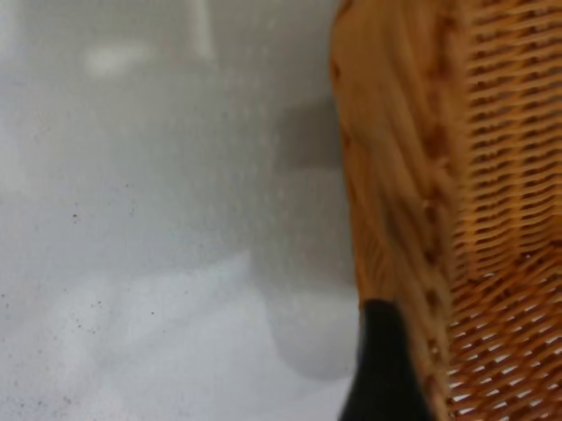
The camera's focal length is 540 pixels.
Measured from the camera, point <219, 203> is 199 millimeters away.
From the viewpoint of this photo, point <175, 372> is 219 millimeters away.
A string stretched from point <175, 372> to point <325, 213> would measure 89 millimeters.
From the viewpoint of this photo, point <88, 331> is 199 millimeters away.
